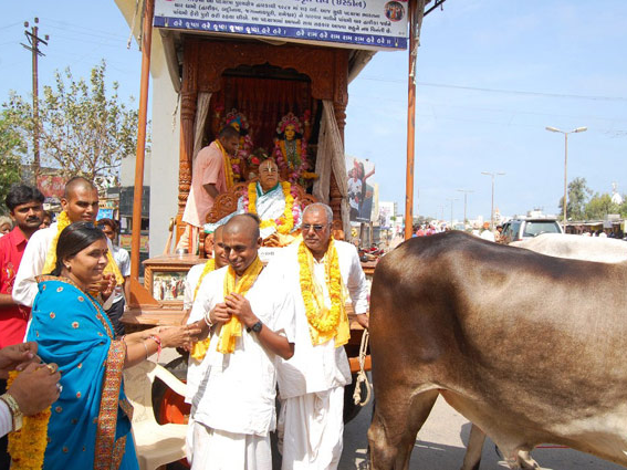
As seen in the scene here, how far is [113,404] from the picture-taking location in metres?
2.27

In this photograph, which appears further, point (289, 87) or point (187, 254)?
point (289, 87)

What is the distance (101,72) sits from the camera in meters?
18.2

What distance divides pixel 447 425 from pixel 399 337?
2706 mm

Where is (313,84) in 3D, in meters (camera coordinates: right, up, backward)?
(0.00, 1.93, -6.61)

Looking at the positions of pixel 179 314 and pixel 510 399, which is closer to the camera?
pixel 510 399

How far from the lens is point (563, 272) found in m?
2.48

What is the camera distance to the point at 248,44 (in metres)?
6.66

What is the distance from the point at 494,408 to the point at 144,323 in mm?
2666

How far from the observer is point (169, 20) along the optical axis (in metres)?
5.04

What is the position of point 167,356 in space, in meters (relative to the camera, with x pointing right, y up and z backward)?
(-2.06, -1.72, -7.30)

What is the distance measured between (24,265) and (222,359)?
4.82 feet

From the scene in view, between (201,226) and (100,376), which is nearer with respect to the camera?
(100,376)

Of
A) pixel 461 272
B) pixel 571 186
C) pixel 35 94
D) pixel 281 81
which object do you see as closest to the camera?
pixel 461 272

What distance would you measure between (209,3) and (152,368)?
11.7ft

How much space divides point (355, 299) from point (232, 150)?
330 centimetres

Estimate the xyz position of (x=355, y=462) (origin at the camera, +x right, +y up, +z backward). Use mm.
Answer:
(346, -1870, -4225)

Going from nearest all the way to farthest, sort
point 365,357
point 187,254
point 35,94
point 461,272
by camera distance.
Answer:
point 461,272, point 365,357, point 187,254, point 35,94

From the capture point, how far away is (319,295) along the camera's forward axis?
3572mm

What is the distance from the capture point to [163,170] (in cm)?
1306

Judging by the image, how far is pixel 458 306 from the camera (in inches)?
102

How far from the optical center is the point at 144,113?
4.78 m

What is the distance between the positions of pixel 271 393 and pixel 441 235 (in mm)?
1277
